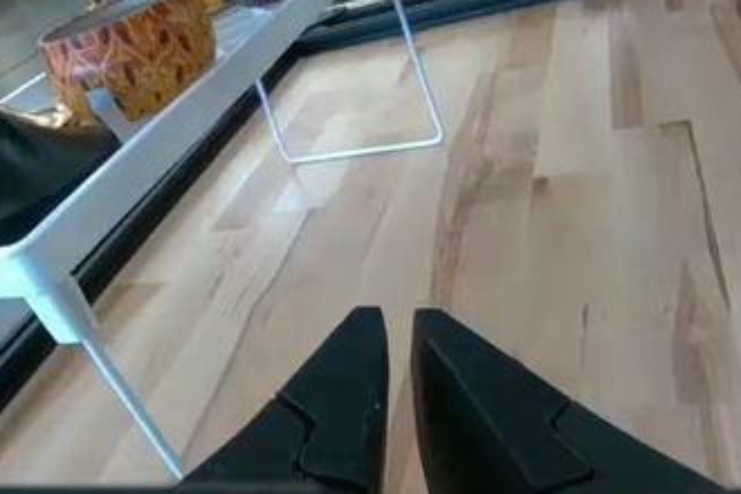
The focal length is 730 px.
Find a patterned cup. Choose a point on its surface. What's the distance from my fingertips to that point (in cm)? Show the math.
Where the fingertips would meet: at (398, 337), depth ≈ 11.0 cm
Patterned cup: at (133, 48), depth ≈ 24.8 cm
Forward = object depth − fingertip depth = 24.8 − 11.0 = 13.8 cm
Right of the fingertips ≈ -7.8 cm
Down from the fingertips ≈ -7.4 cm
Total distance = √(forward² + right² + down²) = √(13.8² + (-7.8)² + (-7.4)²) = 17.5 cm
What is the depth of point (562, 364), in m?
0.30
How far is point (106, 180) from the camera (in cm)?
20.8
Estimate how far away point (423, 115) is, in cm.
57.7
